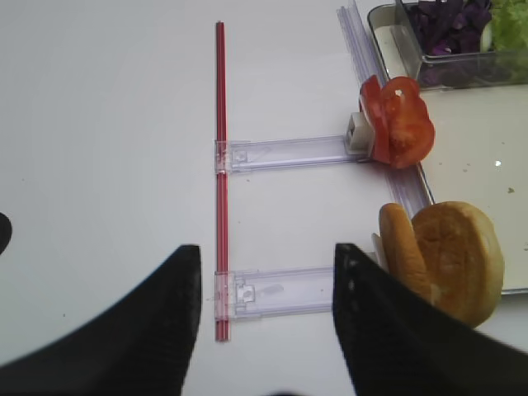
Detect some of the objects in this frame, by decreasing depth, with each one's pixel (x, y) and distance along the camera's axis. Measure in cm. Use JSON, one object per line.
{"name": "purple cabbage", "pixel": [445, 27], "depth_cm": 45.0}
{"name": "clear plastic container", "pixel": [487, 68], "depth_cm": 43.0}
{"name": "white cutting board", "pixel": [478, 156], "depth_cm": 39.9}
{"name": "black round object", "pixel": [6, 228], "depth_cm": 37.6}
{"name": "red tomato", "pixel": [370, 103], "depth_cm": 36.8}
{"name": "red tomato", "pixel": [412, 132], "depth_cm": 36.3}
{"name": "clear plastic container", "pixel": [247, 294], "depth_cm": 33.2}
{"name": "red strip", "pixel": [223, 331], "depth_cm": 31.7}
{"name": "bread bun", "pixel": [458, 243], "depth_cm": 27.8}
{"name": "bread bun", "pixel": [405, 262], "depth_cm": 24.8}

